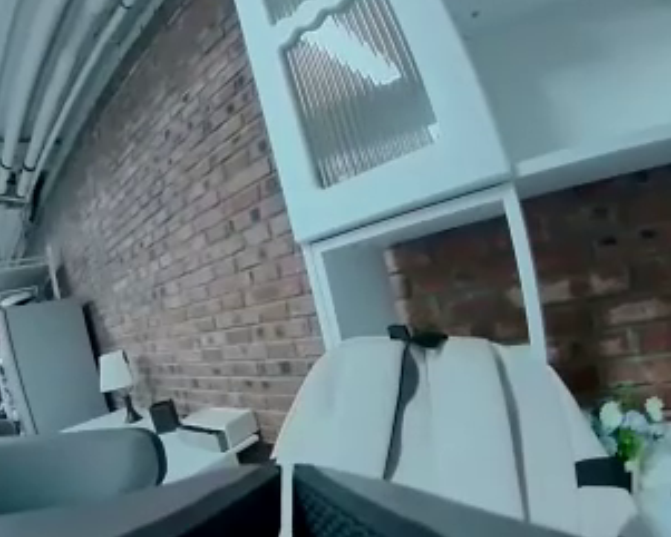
### Find the depth of the surface at (x=469, y=270). Answer in inches. Round it.
27 inches.

### Quick one: depth of the backpack @ (x=464, y=411), in inches? Round it.
11 inches.

### Compute the depth of the surface at (x=562, y=480) in camera coordinates. Answer in inches. Round it.
9 inches.

### Which one is closer to the lens, the surface at (x=177, y=420) or the surface at (x=52, y=364), in this image?
The surface at (x=177, y=420).

### Measure how far the surface at (x=170, y=72) and the backpack @ (x=464, y=411) are from each other. Answer in inches. Round it.
58 inches.

### camera to the surface at (x=83, y=335) distance pls
Answer in inches. Round it.
71 inches.

